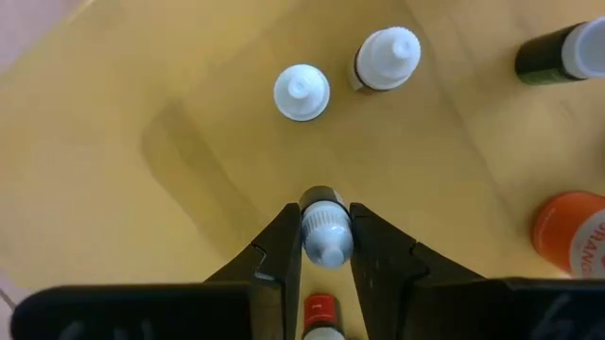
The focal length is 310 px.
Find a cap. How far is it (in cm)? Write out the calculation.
Location: (301, 90)
Edge pixels: (274, 92), (329, 92)
Size in pixels = 329 - 274 = 55 px
True size: about 1.6 cm
Distance from the camera = focal length * true size / size in pixels = 310 * 1.6 / 55 = 9.0 cm
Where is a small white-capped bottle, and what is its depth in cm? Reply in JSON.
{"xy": [385, 61], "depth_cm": 8.7}
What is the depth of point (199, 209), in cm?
14.1
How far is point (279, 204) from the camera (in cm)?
13.9
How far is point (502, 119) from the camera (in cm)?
12.9
